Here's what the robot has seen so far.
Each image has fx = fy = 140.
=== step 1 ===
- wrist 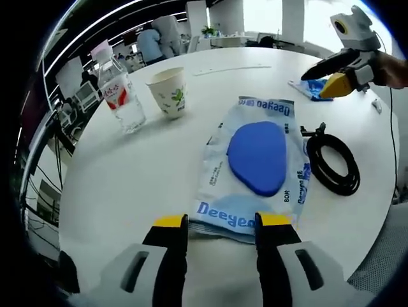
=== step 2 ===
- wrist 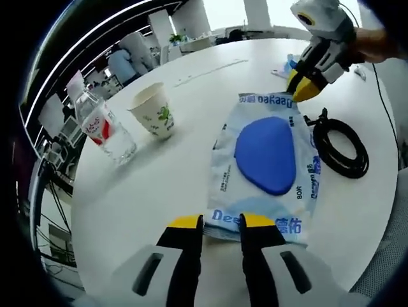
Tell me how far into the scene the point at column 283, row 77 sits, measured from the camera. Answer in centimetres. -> 27.7 centimetres
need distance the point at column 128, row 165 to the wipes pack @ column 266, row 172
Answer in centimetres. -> 22.4 centimetres
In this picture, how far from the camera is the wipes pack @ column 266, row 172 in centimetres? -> 13.8 centimetres
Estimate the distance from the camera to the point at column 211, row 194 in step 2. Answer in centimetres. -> 14.1 centimetres
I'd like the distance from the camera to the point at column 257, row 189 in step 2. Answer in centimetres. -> 13.3 centimetres
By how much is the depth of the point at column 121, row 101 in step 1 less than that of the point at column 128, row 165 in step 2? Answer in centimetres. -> 3.6 centimetres
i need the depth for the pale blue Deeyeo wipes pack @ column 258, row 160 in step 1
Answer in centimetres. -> 15.4 centimetres
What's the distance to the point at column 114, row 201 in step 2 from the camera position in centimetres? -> 16.6 centimetres
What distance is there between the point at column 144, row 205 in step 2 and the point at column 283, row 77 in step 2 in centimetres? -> 40.2 centimetres
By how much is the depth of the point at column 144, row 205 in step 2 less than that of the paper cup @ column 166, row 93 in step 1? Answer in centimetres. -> 2.9 centimetres
